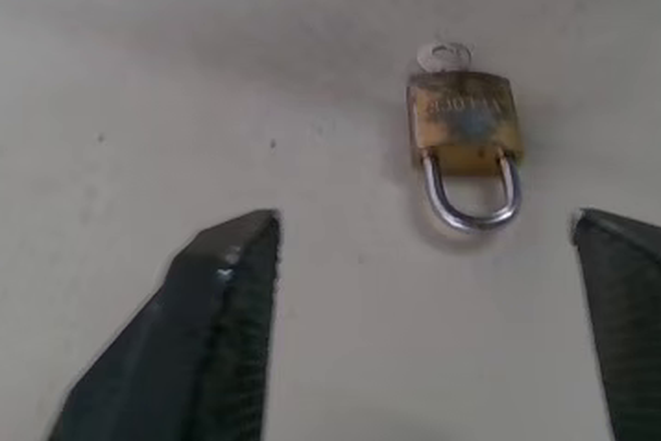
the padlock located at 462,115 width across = 2 centimeters
